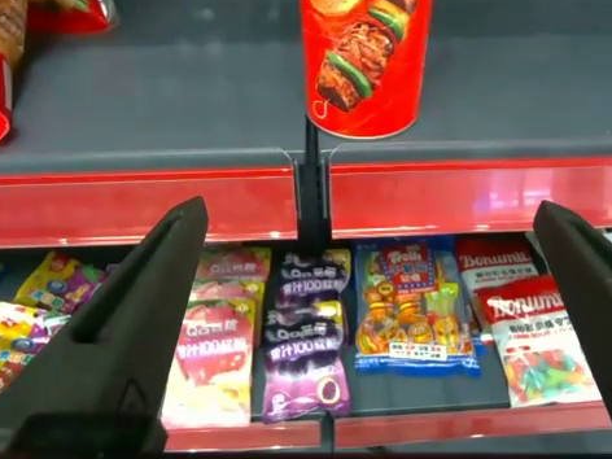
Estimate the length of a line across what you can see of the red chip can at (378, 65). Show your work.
Real span ≈ 5.8 cm
Endpoints: (306, 65), (423, 65)
Apparent span = 423 - 306 = 117 px
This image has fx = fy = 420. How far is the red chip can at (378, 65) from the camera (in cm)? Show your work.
Depth = focal length × real span / apparent span = 420 × 5.8 / 117 = 20.8 cm
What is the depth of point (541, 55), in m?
0.295
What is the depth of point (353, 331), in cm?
58.7
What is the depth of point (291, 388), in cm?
52.6
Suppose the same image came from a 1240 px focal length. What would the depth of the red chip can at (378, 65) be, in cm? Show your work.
Depth = focal length × real span / apparent span = 1240 × 5.8 / 117 = 61.5 cm
